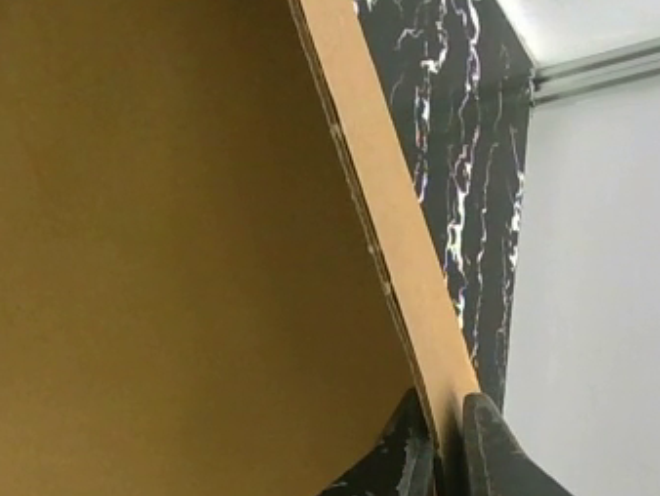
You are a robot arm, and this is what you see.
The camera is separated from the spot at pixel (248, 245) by 0.178 m.
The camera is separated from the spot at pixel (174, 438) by 0.200 m.
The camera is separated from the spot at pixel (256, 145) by 0.170 m.
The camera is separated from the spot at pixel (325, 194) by 0.166 m.
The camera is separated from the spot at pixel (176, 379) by 0.195 m.
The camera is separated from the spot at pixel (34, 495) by 0.229 m.
